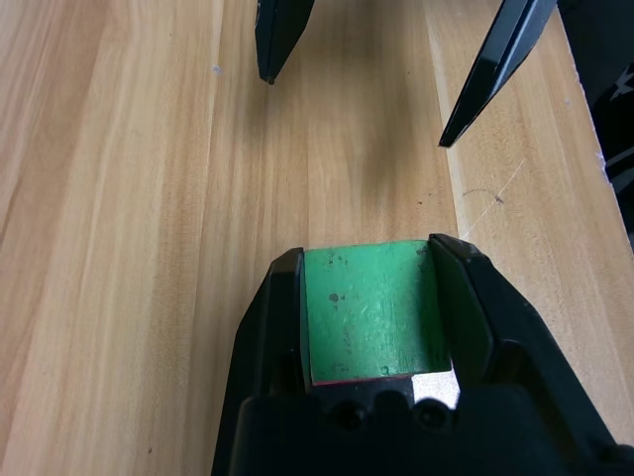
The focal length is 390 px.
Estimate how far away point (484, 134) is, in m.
0.231
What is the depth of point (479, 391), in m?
0.063
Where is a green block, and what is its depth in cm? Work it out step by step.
Position in the image: (374, 327)
Opposite edges: (370, 245), (381, 377)
Size in pixels = √((381 - 370)² + (377 - 245)²) = 132 px
Real size ≈ 3.8 cm
Distance = focal length · real size / size in pixels = 390 · 3.8 / 132 = 11.2 cm
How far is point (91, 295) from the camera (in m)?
0.200
